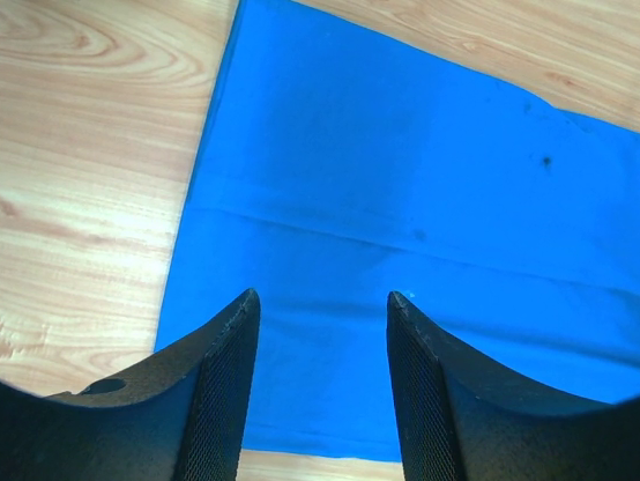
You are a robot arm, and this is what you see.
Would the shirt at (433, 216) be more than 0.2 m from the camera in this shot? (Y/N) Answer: Y
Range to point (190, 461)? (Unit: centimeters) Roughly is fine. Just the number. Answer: 7
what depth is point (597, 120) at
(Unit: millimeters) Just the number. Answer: 349
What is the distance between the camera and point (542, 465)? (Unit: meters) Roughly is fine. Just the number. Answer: 0.05
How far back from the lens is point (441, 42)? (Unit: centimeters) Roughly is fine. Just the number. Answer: 32
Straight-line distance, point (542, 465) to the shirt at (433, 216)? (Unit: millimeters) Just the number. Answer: 296
